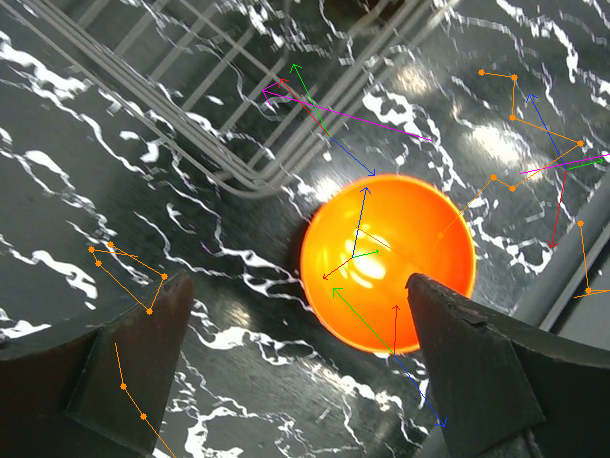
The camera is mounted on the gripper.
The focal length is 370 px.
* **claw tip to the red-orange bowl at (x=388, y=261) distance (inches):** 5
